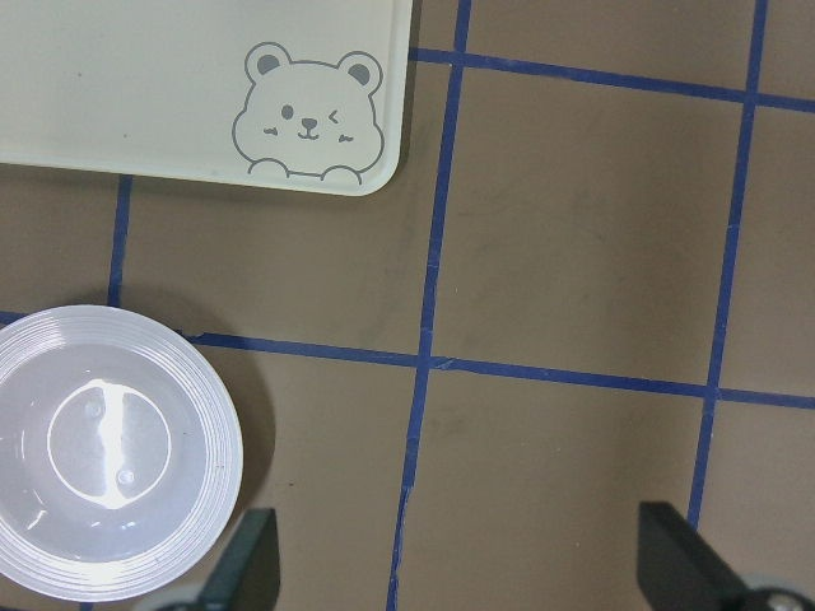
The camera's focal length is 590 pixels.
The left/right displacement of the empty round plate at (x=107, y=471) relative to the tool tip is 9.9 inches to the left.
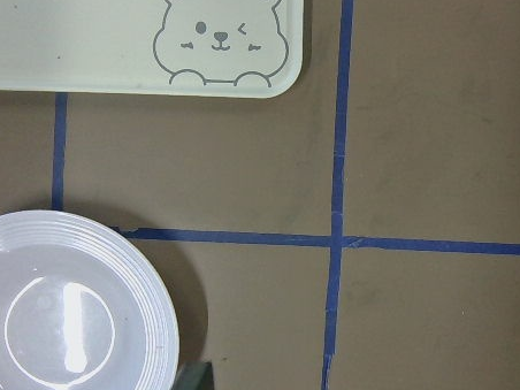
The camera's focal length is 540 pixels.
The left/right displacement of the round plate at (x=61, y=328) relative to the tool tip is 9.9 inches to the left.
